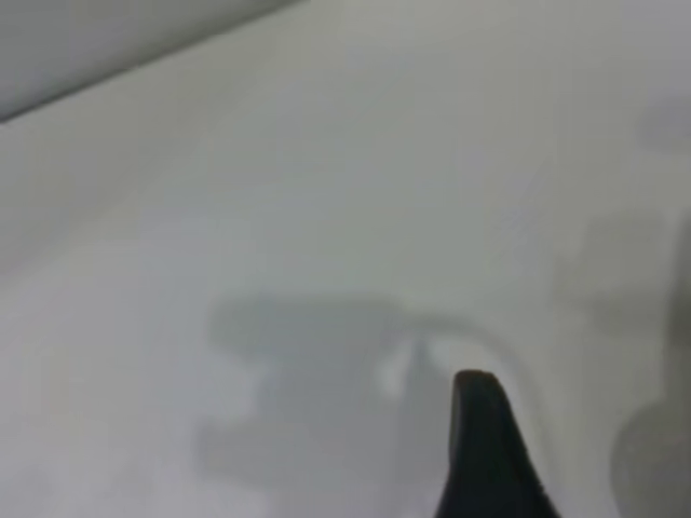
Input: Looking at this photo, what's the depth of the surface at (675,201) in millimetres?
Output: 360
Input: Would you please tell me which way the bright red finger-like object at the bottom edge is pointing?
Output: The finger-like object at the bottom edge is black rather than red, and it points upward.
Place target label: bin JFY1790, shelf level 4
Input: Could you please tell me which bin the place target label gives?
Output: The label gives bin JFY1790.
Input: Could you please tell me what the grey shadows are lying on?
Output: On a pale, smooth surface.
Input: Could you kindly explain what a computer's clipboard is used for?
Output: It temporarily holds copied or cut content so that it can be pasted somewhere else.
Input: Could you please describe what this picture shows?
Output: It is a blurry close view of a pale, smooth surface with soft grey shadows across it, a dark finger-like tip rising from the bottom edge, and a dark line cutting across the top left corner.
